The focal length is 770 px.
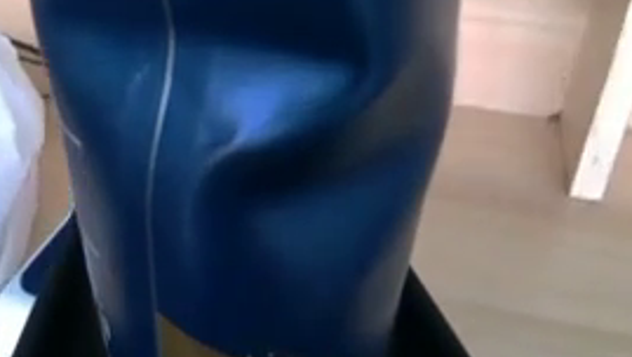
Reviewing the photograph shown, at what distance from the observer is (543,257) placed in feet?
1.560

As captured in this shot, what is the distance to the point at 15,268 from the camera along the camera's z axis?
39.9 cm

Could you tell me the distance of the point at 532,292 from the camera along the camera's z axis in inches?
17.68

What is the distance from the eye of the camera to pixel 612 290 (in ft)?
1.494

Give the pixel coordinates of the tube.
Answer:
[243, 132]

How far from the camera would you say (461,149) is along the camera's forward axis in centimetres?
57.0

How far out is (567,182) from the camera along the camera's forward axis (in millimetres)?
539

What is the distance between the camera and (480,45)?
593 mm
